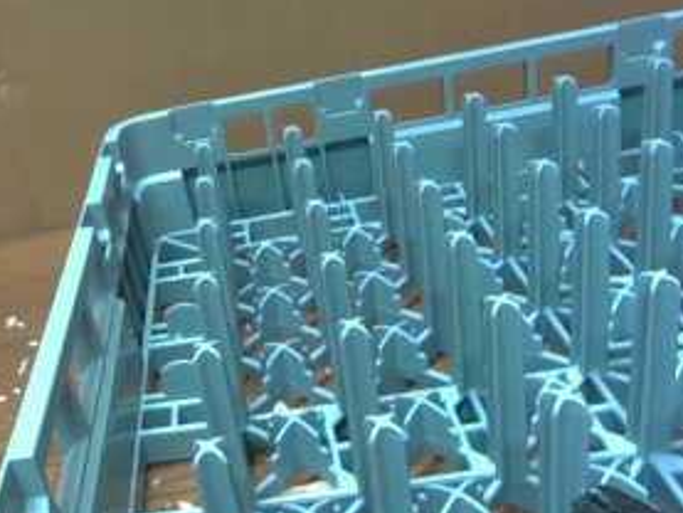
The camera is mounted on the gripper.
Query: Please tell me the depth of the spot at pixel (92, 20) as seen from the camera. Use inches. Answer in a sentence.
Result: From the lens, the spot at pixel (92, 20) is about 21.4 inches away.
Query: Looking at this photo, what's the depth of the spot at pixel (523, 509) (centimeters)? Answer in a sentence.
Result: The z-distance from the camera to the spot at pixel (523, 509) is 32.7 centimeters.
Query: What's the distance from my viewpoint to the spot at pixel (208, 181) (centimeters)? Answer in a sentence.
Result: From the lens, the spot at pixel (208, 181) is about 47.3 centimeters away.
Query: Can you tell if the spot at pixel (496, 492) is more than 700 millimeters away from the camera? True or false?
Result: false
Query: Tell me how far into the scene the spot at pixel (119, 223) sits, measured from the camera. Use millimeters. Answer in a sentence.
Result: In camera coordinates, the spot at pixel (119, 223) has a depth of 434 millimeters.
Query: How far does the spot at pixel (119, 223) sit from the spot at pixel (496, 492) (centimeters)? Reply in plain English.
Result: Straight-line distance, the spot at pixel (496, 492) to the spot at pixel (119, 223): 23.7 centimeters.
